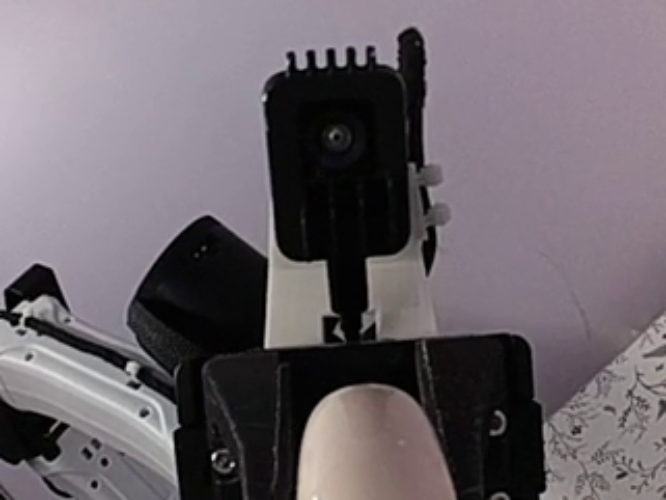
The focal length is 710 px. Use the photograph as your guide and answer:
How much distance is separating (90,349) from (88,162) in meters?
0.354

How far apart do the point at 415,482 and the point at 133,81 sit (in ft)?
2.185

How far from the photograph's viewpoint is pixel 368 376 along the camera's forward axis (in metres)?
0.176

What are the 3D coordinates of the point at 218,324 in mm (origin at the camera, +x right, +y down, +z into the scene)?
(-44, 28, 267)

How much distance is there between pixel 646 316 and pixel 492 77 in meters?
0.336

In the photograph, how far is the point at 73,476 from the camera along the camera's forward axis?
0.464m

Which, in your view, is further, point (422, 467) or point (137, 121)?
point (137, 121)

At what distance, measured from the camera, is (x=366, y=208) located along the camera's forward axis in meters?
0.178

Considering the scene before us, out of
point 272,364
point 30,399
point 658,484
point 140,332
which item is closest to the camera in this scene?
point 272,364

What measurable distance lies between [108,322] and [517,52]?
51.7cm

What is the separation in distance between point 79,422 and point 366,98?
291 mm

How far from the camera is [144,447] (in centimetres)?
35.1

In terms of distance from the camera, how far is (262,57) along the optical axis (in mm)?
695

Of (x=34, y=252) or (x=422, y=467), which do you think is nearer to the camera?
(x=422, y=467)

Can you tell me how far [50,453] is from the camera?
45.4 centimetres

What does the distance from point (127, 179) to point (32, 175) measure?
0.103m

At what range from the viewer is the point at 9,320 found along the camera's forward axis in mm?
413

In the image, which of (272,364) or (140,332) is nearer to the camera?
(272,364)

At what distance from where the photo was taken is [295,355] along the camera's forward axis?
17.8 cm

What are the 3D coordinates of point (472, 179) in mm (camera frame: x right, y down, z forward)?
(146, -74, 735)

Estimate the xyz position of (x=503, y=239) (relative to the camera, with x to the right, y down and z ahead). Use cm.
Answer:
(18.3, -1.1, 74.7)

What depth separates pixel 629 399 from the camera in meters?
0.629

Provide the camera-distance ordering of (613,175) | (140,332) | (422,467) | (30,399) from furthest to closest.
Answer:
(613,175) → (30,399) → (140,332) → (422,467)
